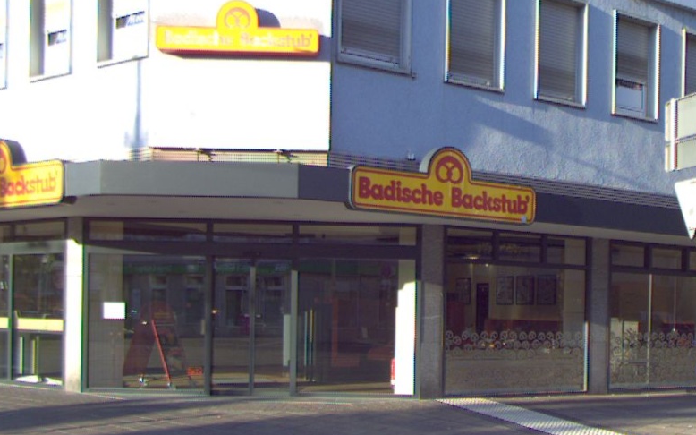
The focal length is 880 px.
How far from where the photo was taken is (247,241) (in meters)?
14.0

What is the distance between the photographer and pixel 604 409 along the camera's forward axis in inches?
500

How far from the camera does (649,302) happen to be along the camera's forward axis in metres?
22.5

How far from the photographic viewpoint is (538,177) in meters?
15.0

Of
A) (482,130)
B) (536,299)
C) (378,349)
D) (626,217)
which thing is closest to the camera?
(626,217)

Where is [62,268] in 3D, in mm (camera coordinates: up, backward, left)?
(-791, -14434, 4423)

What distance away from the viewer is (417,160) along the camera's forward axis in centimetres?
1195

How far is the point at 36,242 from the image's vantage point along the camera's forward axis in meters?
14.9

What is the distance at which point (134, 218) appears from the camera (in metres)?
14.3

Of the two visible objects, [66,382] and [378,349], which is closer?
[66,382]

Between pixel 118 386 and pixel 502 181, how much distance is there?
7161 mm

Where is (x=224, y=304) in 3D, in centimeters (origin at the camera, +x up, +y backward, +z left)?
(-250, -2661, 359)

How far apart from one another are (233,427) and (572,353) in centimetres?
687

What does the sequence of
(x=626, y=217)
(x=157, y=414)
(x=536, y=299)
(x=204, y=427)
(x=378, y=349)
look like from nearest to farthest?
1. (x=204, y=427)
2. (x=157, y=414)
3. (x=626, y=217)
4. (x=378, y=349)
5. (x=536, y=299)

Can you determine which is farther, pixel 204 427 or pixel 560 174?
pixel 560 174

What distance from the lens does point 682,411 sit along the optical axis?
503 inches

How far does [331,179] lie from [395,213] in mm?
2102

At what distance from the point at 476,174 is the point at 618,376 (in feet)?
15.5

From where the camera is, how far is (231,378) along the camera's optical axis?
16.8m

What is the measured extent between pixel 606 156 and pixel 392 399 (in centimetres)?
611

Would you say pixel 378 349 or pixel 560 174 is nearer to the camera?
pixel 560 174

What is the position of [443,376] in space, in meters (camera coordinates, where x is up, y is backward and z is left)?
(-2.43, -13.87, -1.54)

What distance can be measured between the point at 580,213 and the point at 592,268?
8.20ft
